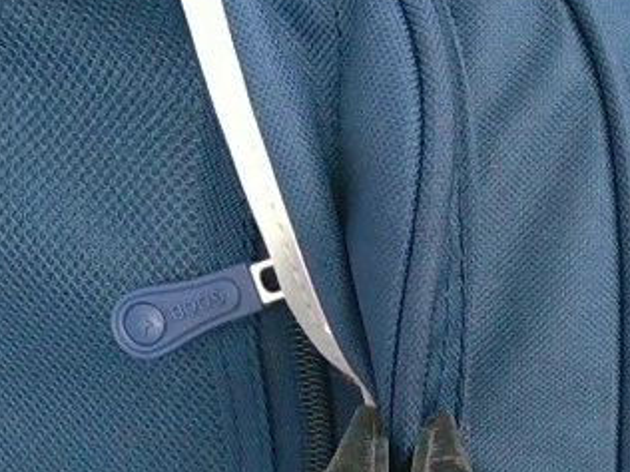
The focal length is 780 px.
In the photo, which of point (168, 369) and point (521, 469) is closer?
point (521, 469)

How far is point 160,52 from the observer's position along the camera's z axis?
0.581ft

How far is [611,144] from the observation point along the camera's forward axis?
0.490ft

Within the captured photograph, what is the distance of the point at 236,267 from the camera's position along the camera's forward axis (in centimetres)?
17.5

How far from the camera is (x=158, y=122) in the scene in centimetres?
18.0

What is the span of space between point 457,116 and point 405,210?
0.77 inches

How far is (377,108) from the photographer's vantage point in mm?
149

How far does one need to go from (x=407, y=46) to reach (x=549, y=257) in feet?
0.156

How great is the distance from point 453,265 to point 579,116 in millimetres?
41

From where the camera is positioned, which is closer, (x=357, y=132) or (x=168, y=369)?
(x=357, y=132)

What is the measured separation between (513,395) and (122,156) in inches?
3.96

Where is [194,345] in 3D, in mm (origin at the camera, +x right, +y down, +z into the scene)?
(-27, 25, 182)

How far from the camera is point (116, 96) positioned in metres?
0.183

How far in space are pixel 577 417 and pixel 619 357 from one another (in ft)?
0.048

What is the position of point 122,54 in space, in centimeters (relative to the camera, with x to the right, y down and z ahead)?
(-4.0, -3.8, 18.1)

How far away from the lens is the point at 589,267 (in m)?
0.147

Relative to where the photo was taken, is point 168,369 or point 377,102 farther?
point 168,369

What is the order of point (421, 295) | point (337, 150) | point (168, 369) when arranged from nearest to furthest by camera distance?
point (421, 295) → point (337, 150) → point (168, 369)

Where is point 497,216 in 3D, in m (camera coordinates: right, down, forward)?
(0.035, -0.004, 0.147)

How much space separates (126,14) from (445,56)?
72 mm

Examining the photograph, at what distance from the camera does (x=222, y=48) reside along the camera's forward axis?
163 mm

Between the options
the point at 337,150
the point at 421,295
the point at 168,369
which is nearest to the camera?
the point at 421,295

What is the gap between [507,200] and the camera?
5.82 inches
